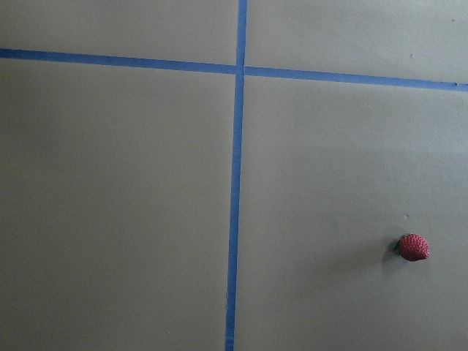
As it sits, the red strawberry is 3.5 centimetres tall.
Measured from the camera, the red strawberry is 37.4 centimetres away.
